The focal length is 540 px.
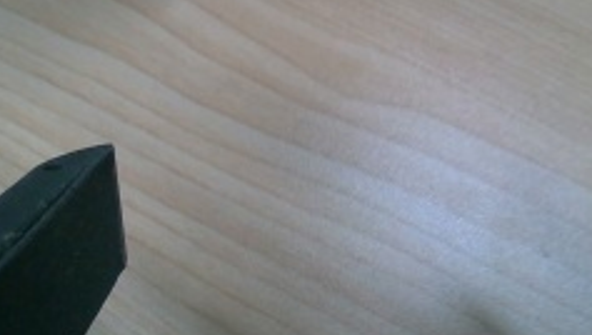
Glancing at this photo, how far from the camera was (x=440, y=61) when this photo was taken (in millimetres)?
150

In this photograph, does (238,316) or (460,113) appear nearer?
(238,316)

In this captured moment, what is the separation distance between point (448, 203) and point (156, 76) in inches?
3.33

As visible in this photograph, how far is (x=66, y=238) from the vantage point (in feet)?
0.231

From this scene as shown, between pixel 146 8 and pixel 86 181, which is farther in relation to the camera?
pixel 146 8

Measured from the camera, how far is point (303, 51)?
0.152 meters

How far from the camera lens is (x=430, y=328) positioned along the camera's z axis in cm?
12.0

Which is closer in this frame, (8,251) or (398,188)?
(8,251)

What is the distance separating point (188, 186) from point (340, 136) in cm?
4.0

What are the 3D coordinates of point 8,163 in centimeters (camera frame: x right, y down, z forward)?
(-7.3, -0.1, 13.9)

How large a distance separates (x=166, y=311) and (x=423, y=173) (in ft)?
0.225

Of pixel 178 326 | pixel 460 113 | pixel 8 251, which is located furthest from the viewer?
pixel 460 113

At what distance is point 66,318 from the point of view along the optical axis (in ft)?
0.235

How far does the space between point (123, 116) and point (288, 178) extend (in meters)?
0.047

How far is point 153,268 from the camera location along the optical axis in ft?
0.417

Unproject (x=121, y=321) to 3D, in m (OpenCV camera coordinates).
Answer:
(-0.038, 0.033, 0.122)

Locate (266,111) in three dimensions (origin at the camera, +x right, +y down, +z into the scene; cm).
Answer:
(-0.8, -1.5, 14.4)

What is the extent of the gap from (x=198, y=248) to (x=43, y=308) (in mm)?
63

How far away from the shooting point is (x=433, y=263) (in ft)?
0.414

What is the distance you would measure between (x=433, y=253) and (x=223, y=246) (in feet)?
0.160

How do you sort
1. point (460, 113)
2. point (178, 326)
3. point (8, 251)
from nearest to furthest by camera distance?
point (8, 251) → point (178, 326) → point (460, 113)

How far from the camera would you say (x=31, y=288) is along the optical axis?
64 millimetres

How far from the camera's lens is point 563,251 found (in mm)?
127
